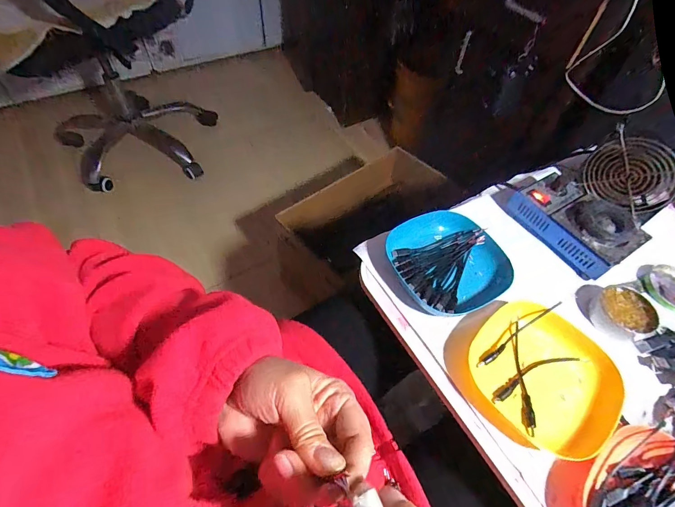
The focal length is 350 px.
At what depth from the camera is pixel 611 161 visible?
1.671ft

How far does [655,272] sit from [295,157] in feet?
4.569

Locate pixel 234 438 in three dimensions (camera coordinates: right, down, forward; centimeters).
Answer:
(-6.9, 12.3, 23.5)

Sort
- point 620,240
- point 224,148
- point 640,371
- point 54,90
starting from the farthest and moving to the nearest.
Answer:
1. point 224,148
2. point 54,90
3. point 620,240
4. point 640,371

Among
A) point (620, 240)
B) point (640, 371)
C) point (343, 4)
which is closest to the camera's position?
point (640, 371)

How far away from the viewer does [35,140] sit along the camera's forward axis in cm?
126.3

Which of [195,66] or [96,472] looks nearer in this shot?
[96,472]

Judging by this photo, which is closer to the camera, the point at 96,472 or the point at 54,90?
the point at 96,472

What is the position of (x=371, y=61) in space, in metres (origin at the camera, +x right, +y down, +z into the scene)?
(0.119, -0.680, 1.244)

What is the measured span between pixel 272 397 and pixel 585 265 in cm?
43.6

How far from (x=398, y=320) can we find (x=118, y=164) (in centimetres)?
130.4

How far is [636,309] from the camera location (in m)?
0.417

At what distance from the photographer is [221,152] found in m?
1.520

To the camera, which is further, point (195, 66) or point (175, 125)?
point (195, 66)

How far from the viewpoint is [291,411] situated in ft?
0.695

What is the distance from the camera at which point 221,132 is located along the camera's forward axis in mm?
1480

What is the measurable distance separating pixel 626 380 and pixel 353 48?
1.216 meters

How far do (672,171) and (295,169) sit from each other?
136.0 centimetres

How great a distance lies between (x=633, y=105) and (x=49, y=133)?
5.481 feet

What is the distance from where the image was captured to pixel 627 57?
59.1 cm

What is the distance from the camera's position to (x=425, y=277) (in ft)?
1.413

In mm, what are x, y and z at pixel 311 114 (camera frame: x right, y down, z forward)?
(-109, -586, 1482)

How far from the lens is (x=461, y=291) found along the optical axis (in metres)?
0.429
